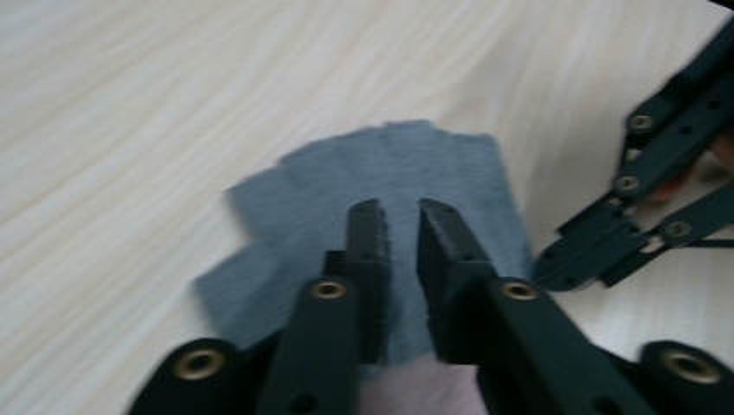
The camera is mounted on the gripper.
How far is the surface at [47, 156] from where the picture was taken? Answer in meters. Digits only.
0.166
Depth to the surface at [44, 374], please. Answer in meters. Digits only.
0.125
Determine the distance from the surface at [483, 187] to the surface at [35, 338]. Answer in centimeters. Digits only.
18.4
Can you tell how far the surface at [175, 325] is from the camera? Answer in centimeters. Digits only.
13.6
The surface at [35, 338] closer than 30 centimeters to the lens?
yes
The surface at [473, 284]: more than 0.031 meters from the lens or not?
yes
